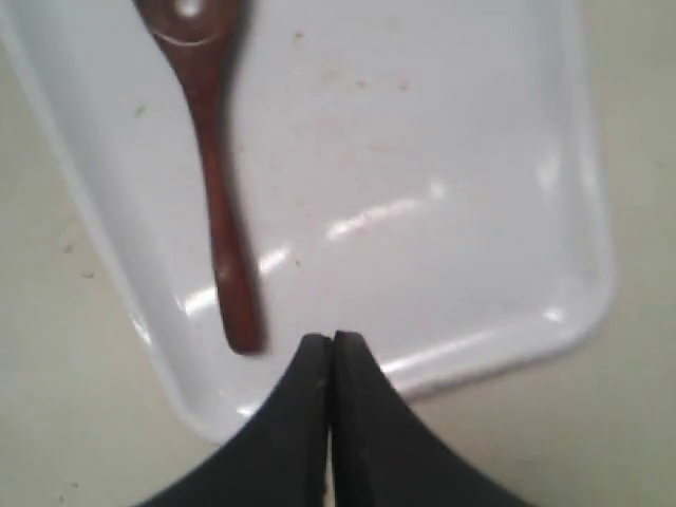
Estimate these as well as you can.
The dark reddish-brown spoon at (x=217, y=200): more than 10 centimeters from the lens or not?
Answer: yes
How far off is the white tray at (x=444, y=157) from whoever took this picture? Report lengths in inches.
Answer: about 8.2 inches
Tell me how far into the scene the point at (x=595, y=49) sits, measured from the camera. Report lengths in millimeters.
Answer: about 203 millimeters
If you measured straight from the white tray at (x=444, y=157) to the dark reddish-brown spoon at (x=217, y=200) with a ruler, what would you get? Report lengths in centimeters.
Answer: about 9.2 centimeters
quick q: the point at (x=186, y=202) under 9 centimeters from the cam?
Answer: no
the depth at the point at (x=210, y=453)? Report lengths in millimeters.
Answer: about 242 millimeters
